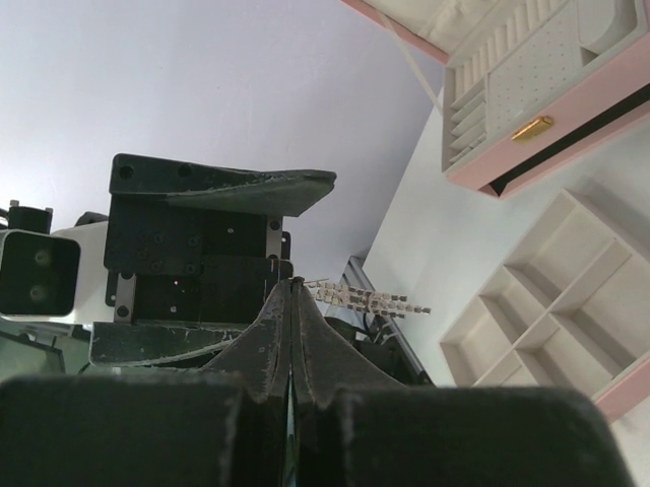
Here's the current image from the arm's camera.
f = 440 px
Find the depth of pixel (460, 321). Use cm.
~51 cm

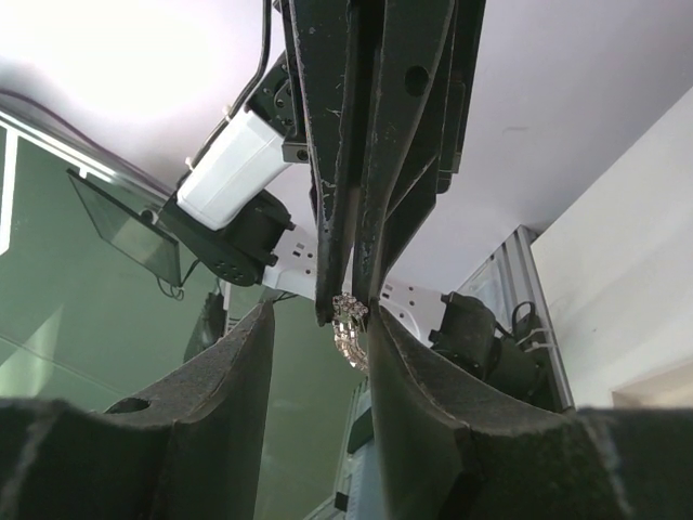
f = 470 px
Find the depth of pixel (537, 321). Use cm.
~60 cm

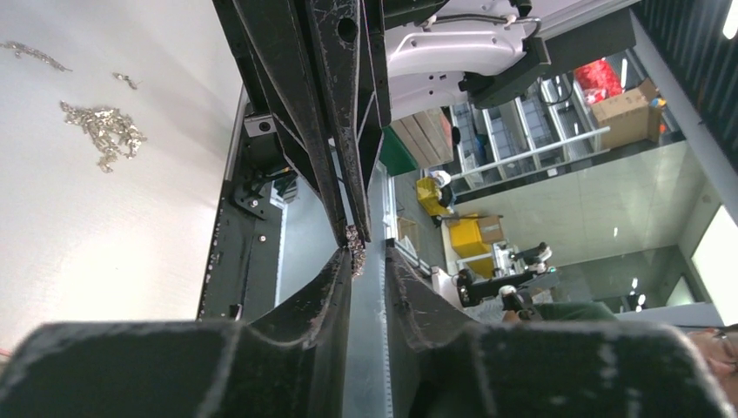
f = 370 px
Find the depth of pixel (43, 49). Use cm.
~36 cm

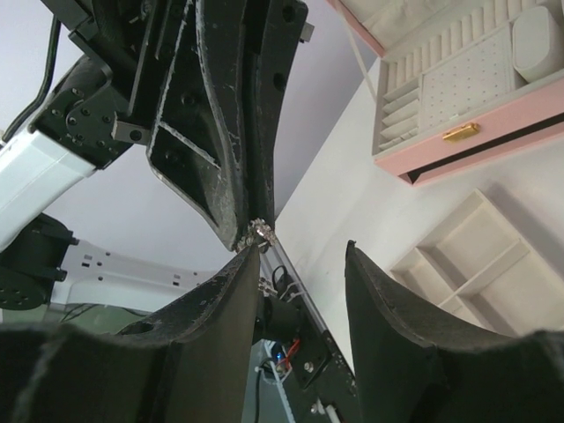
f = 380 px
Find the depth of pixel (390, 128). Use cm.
~47 cm

